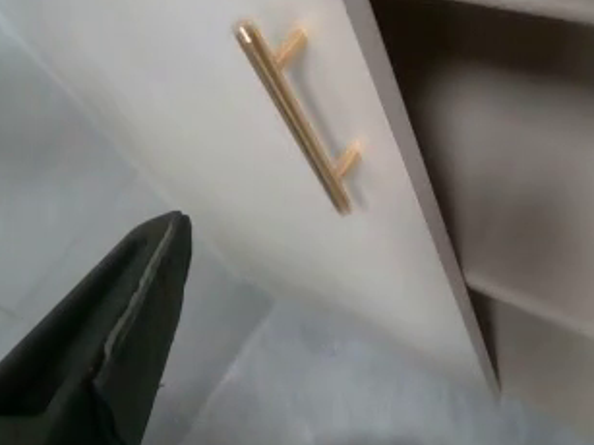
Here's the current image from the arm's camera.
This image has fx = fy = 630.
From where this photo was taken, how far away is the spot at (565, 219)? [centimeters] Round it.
50 centimeters
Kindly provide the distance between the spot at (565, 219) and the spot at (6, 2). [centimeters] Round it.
50 centimeters
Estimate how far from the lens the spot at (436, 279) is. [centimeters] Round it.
49 centimeters
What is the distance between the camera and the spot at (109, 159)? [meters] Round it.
0.76 meters
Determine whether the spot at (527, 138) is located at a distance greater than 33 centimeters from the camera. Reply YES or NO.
YES
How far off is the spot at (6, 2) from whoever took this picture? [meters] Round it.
0.58 meters
